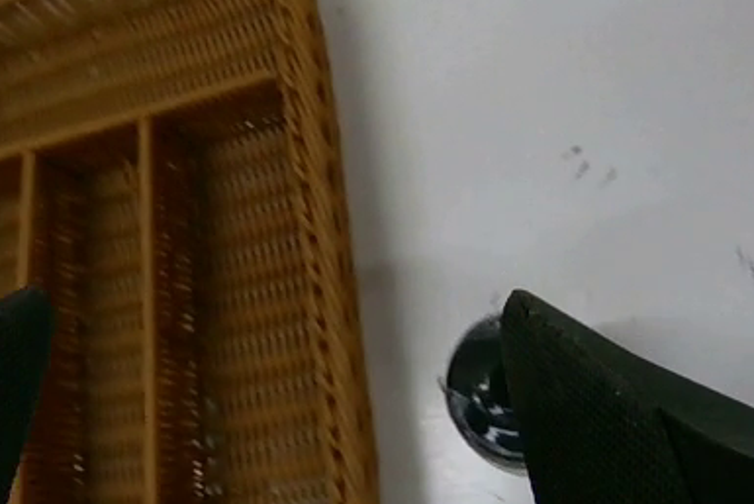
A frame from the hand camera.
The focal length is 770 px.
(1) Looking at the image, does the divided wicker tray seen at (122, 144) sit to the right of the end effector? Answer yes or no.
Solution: no
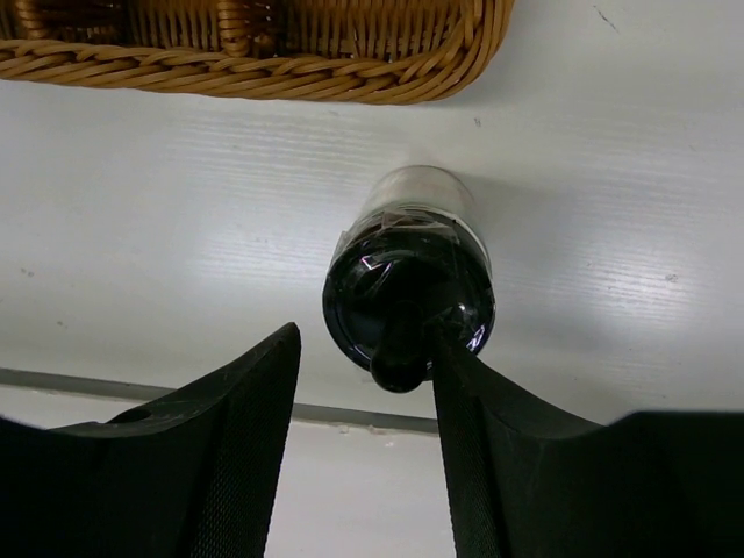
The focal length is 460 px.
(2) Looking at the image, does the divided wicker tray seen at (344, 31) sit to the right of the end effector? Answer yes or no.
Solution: no
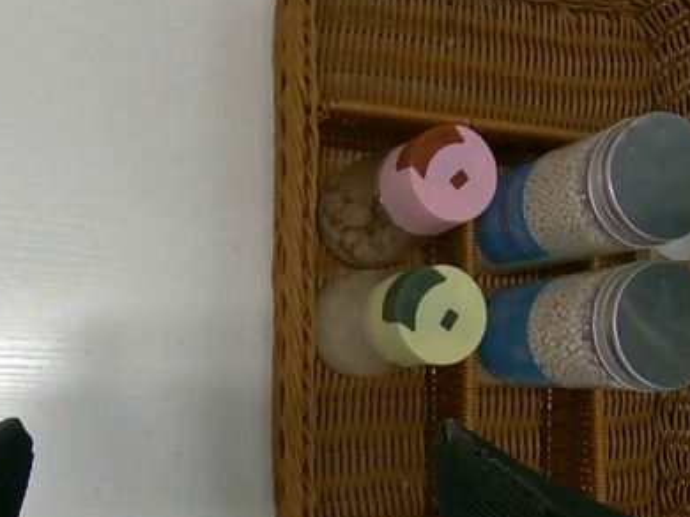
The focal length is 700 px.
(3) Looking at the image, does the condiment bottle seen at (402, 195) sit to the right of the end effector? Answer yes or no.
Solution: yes
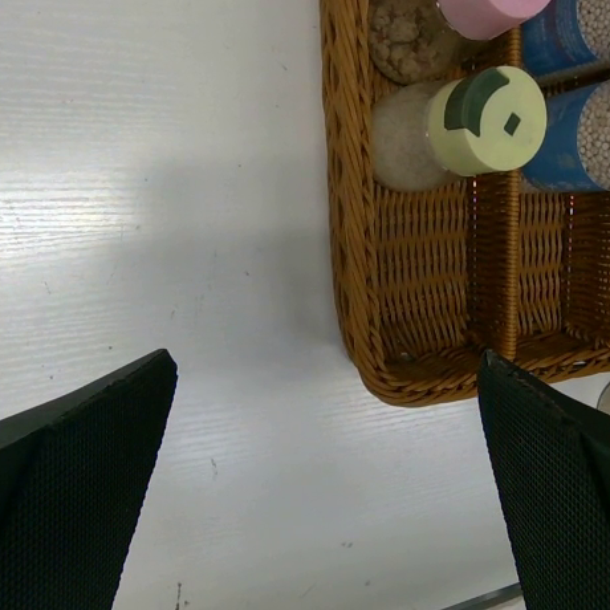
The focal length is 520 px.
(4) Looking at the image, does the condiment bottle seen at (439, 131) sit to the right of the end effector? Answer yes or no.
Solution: yes
